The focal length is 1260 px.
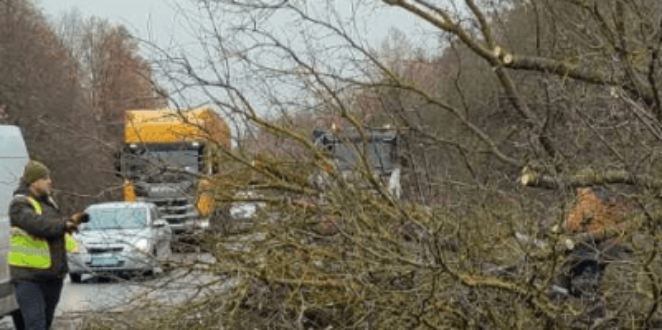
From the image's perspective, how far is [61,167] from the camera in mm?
15206

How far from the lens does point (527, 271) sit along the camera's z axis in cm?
883

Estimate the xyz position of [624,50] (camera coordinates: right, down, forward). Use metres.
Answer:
(2.28, -0.89, 9.97)

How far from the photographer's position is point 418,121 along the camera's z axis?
453 inches

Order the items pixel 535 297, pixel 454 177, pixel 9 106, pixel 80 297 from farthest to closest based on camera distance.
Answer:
1. pixel 9 106
2. pixel 80 297
3. pixel 454 177
4. pixel 535 297

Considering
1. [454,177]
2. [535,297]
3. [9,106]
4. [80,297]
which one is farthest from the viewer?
[9,106]

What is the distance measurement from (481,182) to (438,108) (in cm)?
155

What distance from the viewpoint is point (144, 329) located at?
35.6ft

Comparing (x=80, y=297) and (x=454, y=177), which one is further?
(x=80, y=297)

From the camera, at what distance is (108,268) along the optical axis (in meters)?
11.4

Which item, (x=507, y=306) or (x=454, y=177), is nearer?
(x=507, y=306)

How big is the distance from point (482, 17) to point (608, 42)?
6.24 feet

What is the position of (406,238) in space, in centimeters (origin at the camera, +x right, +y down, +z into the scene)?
(56, 54, 939)

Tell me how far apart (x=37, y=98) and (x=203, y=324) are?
40516mm

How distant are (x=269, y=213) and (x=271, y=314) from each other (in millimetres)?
885

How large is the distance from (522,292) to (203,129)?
3567 millimetres

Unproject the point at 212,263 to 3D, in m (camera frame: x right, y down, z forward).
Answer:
(-0.97, 0.80, 10.27)

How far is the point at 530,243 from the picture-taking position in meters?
8.94

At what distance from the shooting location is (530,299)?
8653 millimetres

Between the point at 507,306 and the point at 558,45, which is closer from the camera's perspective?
the point at 507,306

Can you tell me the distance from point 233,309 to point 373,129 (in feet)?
6.79

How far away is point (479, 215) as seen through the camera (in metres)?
9.61

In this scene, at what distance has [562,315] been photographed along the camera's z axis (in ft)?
28.9
